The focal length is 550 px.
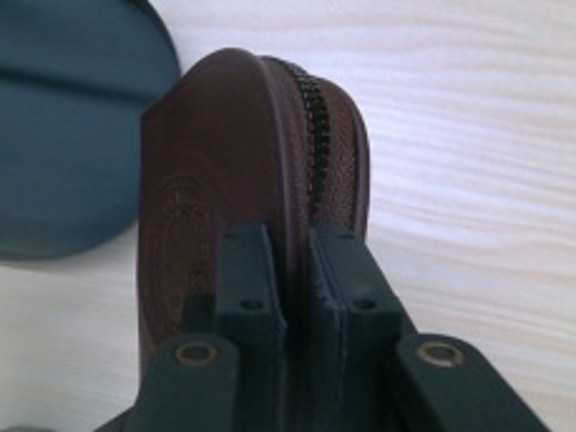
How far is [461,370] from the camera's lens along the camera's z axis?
0.229 ft

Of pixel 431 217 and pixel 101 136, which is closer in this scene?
pixel 101 136

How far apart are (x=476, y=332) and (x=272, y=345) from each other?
254 mm

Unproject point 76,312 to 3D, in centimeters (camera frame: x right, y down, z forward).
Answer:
(-11.2, 5.1, 27.8)

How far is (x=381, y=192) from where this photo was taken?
11.70 inches

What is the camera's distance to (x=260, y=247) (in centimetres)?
9.5

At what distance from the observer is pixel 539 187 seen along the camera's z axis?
30.7 cm

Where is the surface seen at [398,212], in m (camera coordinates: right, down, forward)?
(0.058, -0.002, 0.298)

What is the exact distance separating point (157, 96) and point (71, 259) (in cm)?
9.7

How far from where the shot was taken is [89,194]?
10.95 inches

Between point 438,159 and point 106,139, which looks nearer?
point 106,139

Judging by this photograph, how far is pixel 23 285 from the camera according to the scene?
0.275m

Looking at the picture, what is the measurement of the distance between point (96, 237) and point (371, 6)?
0.189 m

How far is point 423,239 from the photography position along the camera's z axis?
300 mm

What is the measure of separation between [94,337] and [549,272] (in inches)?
9.70

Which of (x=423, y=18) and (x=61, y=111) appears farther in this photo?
(x=423, y=18)

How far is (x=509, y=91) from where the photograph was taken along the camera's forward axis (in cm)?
30.5
